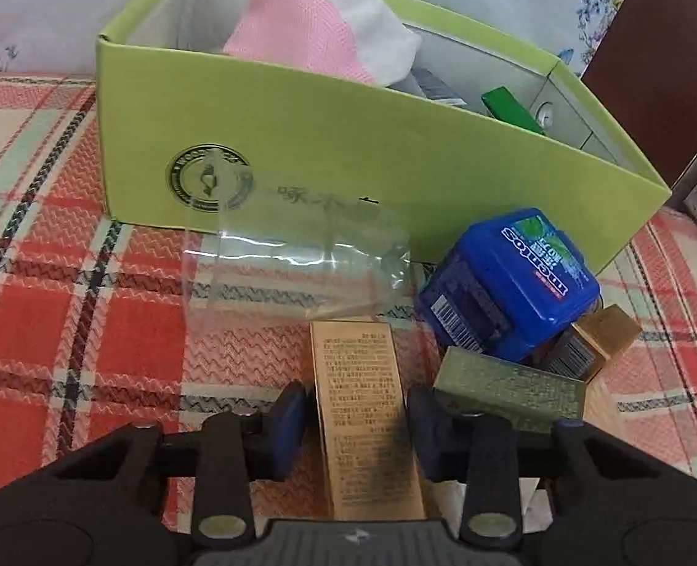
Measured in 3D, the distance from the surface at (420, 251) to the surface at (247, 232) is 8 cm.
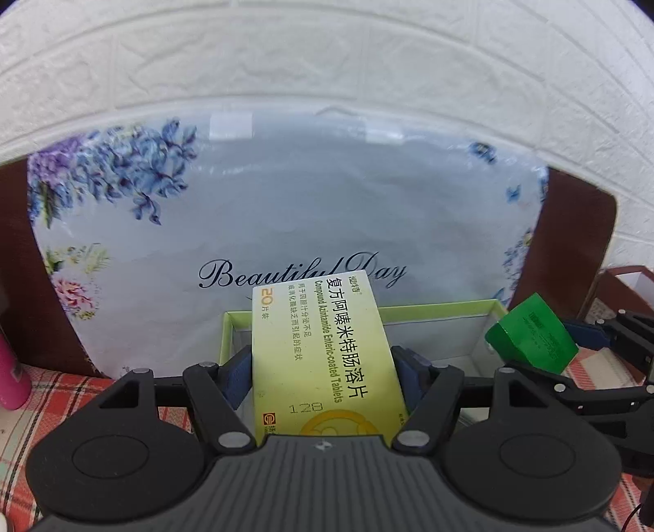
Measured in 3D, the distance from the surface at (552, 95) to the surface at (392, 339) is 32 cm.
